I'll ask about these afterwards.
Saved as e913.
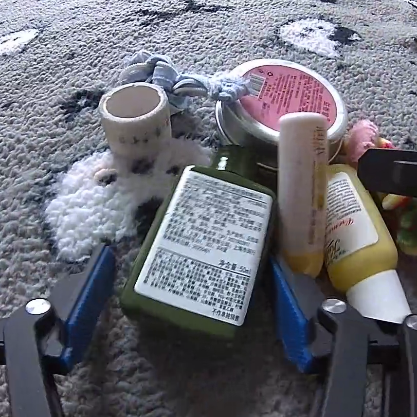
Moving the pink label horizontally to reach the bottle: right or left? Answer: left
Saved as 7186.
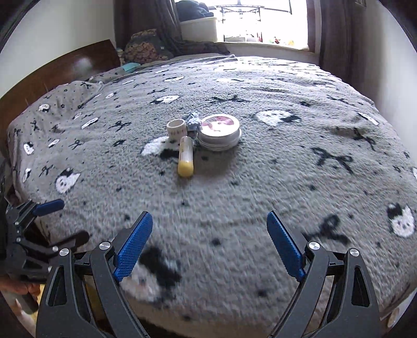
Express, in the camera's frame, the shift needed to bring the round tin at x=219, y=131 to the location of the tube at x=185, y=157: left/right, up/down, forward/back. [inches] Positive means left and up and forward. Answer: 1.8, -1.5, -0.5
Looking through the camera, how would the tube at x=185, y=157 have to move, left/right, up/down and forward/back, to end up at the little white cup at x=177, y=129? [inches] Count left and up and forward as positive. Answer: 0.8, 2.0, 1.6
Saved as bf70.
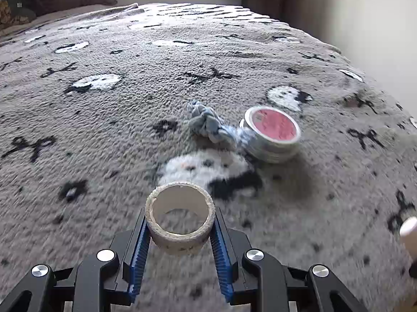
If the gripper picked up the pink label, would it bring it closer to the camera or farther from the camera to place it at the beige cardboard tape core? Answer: closer
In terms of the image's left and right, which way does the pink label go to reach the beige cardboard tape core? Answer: left
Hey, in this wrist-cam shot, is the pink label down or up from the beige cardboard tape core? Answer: up
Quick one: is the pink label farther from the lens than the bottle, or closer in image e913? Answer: farther
